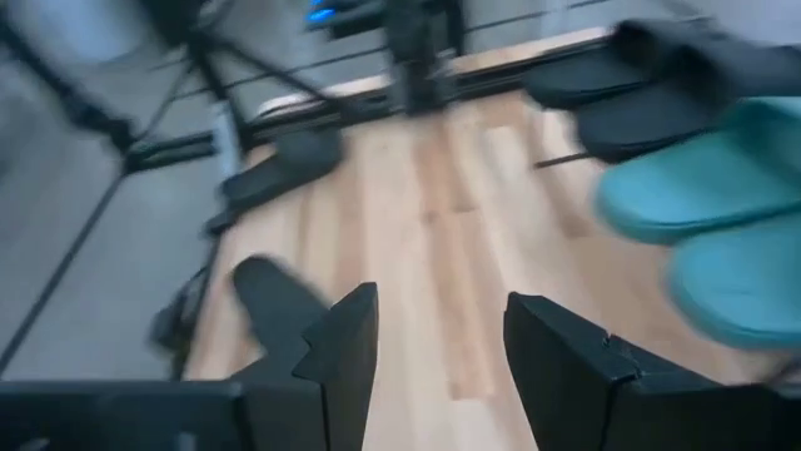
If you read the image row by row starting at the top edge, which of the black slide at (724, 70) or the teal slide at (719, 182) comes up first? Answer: the black slide
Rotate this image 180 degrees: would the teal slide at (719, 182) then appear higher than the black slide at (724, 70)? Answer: yes
